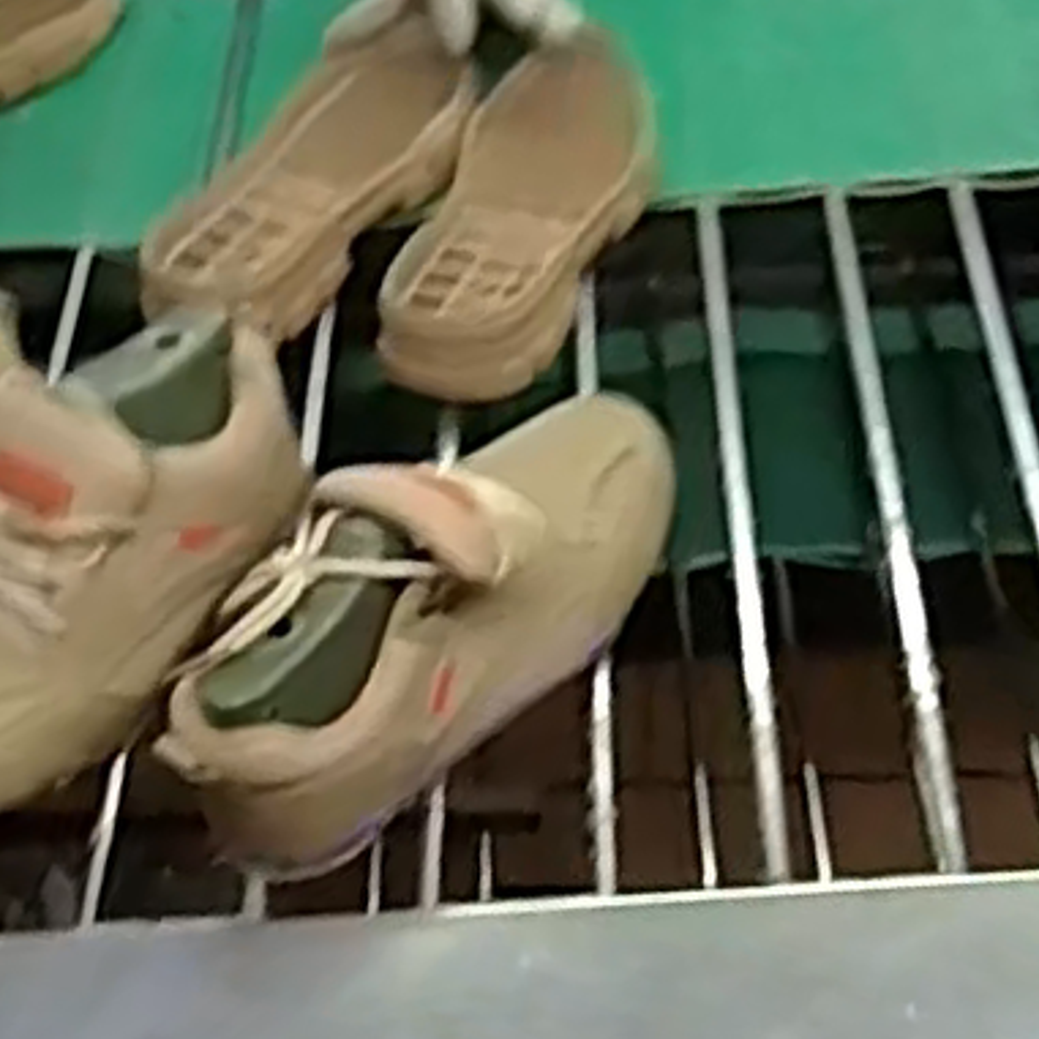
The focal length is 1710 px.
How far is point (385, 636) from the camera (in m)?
0.650
